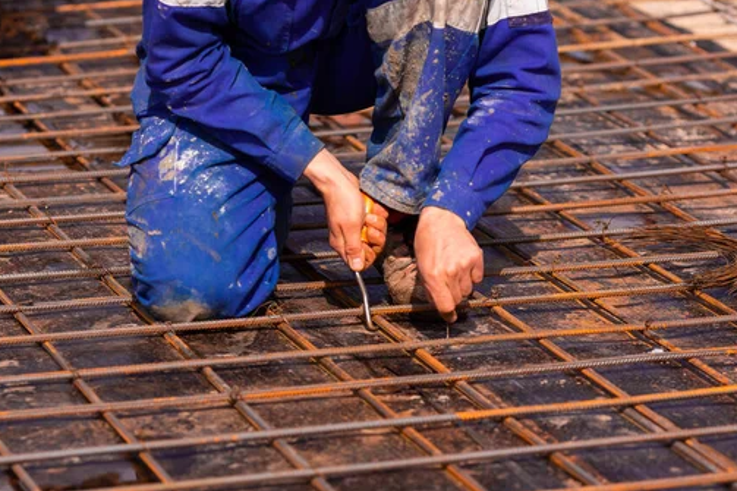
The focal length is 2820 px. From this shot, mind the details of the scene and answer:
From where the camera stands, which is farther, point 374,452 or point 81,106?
point 81,106

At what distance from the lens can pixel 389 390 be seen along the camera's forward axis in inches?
212

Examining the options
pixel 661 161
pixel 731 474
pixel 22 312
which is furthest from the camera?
pixel 661 161

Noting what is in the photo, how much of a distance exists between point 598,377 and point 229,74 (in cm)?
94

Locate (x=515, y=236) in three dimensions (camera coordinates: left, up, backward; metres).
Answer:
(-0.35, 0.02, -6.82)

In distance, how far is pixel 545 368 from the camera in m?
5.39

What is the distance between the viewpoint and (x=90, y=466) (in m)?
4.80

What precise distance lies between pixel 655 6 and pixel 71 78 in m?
2.88

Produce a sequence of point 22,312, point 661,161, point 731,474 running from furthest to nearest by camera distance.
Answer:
point 661,161 > point 22,312 > point 731,474

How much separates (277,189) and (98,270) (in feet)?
1.50

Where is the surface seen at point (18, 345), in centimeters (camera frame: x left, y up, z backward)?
(70, -20, -565)

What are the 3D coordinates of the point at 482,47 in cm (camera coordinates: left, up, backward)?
(-24, 41, -586)

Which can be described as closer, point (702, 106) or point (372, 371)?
point (372, 371)

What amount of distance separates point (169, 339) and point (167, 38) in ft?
2.05

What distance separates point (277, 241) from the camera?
20.3 feet

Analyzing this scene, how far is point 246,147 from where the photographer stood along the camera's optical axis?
572 centimetres

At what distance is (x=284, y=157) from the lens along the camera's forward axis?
222 inches

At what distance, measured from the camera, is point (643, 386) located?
5.48m

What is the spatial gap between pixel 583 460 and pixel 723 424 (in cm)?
43

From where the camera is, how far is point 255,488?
4673mm

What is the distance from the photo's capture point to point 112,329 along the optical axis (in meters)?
5.69

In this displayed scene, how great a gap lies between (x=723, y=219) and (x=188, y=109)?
1796mm

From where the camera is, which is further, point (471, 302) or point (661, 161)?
point (661, 161)
